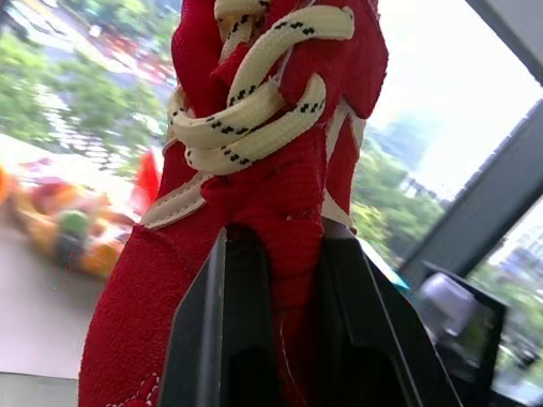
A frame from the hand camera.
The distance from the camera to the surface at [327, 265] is 7.1 centimetres.
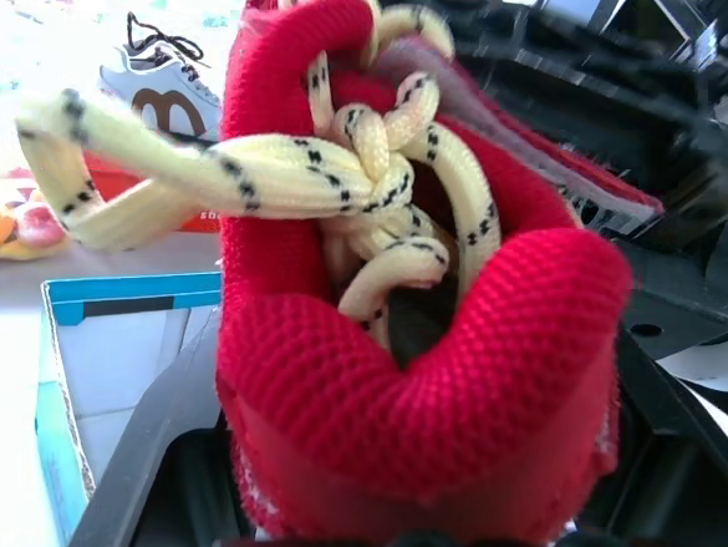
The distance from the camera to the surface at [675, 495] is 6.4 centimetres.
